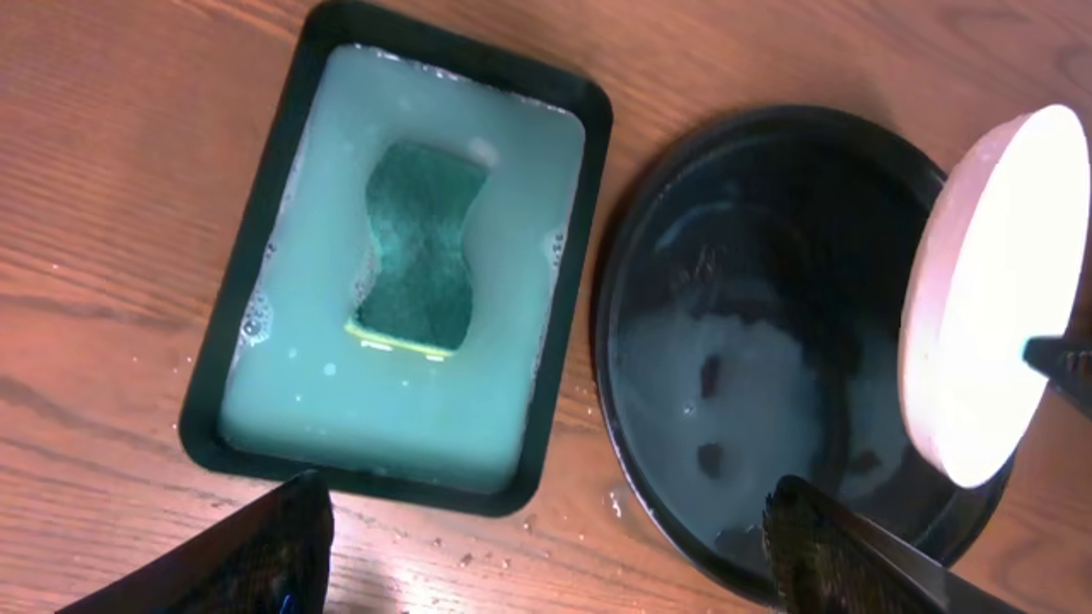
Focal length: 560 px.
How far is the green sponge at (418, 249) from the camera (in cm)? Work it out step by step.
Physical span ≈ 11.3 cm
Edges: (408, 341), (430, 149)
Span in pixels = sqrt((430 - 408)^2 + (341 - 149)^2) = 193 px
Depth = focal length * physical span / span in pixels = 560 * 11.3 / 193 = 32.8 cm
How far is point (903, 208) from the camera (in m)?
0.441
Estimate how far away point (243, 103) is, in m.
0.330
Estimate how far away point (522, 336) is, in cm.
34.8
